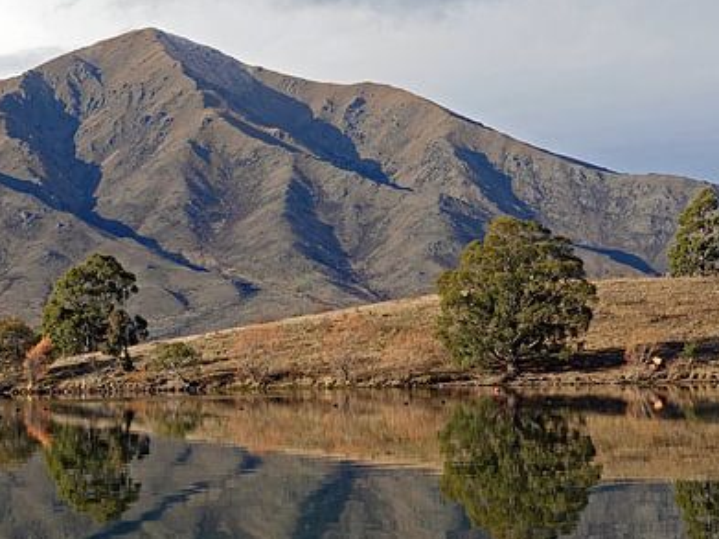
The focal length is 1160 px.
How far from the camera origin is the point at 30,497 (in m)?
33.4

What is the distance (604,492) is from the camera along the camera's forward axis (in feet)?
101

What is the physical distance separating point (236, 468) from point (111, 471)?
4346 mm

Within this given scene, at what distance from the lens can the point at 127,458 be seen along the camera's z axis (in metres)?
43.8

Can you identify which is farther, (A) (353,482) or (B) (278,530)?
(A) (353,482)

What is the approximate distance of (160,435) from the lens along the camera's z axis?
2188 inches

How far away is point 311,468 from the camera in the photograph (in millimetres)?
39322

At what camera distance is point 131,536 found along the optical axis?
26.2 meters

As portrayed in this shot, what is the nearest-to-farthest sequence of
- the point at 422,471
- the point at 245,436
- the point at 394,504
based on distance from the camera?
the point at 394,504 < the point at 422,471 < the point at 245,436

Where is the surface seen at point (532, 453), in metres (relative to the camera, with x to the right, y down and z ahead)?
(6.01, 6.45, 41.02)

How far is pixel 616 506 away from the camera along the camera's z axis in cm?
2824

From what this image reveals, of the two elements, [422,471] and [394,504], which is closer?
[394,504]

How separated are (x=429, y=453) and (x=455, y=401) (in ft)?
112

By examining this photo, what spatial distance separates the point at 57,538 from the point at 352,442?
76.2ft

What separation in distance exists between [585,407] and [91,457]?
32081mm

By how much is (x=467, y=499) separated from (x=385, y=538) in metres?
5.11

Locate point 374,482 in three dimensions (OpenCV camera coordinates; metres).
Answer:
(0.44, 6.43, 34.82)

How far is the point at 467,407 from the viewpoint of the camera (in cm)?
7010

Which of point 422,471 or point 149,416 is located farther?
point 149,416

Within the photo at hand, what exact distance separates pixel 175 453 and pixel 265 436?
7.57 metres

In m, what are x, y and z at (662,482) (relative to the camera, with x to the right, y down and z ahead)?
(8.20, 5.82, 32.18)

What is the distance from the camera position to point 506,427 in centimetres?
5342

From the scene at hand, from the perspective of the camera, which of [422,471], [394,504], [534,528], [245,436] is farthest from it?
[245,436]
